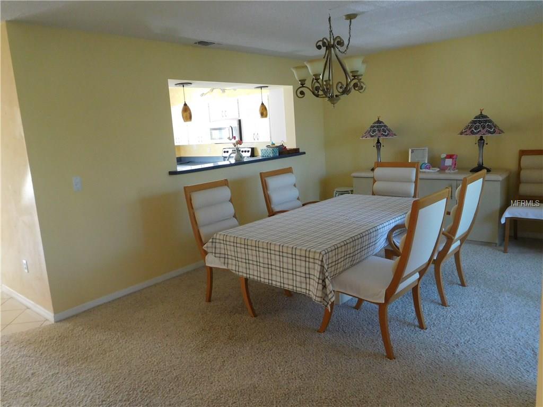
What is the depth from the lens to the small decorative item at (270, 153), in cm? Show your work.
Edge pixels: (260, 153), (278, 151)
Real size across the view ≈ 25.6 cm
Size in pixels = √((278 − 260)² + (153 − 151)²) = 18 px
Focal length ≈ 390 px
Distance = focal length × real size ÷ size in pixels = 390 × 25.6 ÷ 18 = 554.7 cm
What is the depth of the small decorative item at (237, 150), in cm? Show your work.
Edge pixels: (237, 139), (238, 162)
Real size across the view ≈ 27.0 cm
Size in pixels = √((238 − 237)² + (162 − 139)²) = 23 px
Distance = focal length × real size ÷ size in pixels = 390 × 27.0 ÷ 23 = 457.8 cm
